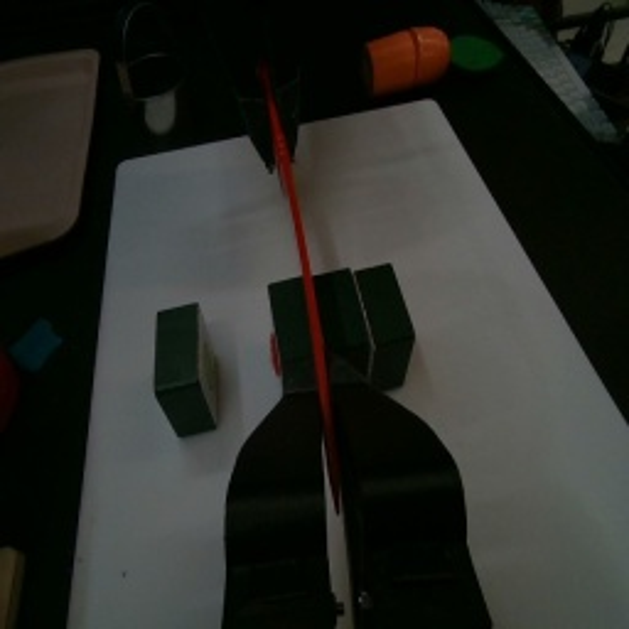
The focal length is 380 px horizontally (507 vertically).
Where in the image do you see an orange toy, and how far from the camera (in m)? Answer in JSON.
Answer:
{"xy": [409, 52], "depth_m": 0.341}

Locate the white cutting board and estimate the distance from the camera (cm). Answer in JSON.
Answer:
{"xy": [468, 273], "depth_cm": 24.9}

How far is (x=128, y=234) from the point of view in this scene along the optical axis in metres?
0.28

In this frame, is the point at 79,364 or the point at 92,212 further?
the point at 92,212

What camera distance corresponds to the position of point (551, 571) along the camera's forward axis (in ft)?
0.54

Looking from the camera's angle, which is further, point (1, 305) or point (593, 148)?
point (593, 148)

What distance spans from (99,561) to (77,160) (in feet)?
0.86

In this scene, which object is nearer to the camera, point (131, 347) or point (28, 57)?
point (131, 347)

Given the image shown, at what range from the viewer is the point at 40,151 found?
33.2 centimetres

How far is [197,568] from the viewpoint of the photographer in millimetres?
169

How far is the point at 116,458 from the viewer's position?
0.20 metres

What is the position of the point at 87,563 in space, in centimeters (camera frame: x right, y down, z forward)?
(-10.5, 8.5, 17.2)

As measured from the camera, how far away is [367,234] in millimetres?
269

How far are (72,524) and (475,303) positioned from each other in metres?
0.24

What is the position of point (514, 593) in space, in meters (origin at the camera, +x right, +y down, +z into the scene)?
(0.085, 0.089, 0.160)

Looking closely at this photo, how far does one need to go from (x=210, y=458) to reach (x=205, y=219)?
142mm

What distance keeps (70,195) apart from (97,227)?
4.2 cm

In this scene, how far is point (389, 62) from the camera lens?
33.9 centimetres

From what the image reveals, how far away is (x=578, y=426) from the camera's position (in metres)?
0.20
